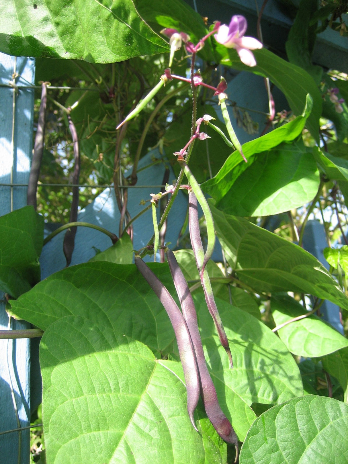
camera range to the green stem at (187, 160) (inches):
11.8
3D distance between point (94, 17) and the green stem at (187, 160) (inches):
4.2
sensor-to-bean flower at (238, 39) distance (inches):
9.9
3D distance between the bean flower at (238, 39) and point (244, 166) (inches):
5.9
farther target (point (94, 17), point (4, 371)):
point (4, 371)
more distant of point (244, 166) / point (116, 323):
point (244, 166)
